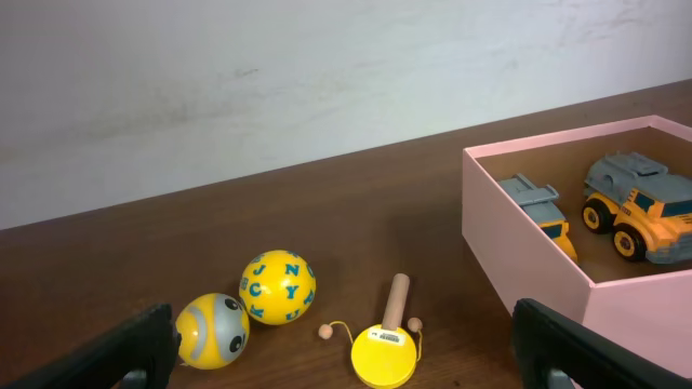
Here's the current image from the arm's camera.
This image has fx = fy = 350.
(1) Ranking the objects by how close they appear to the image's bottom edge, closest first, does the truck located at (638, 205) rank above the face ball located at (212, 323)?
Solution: no
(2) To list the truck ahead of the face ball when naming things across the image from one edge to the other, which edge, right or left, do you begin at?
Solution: right
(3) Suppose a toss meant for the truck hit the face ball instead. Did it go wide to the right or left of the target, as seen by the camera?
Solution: left
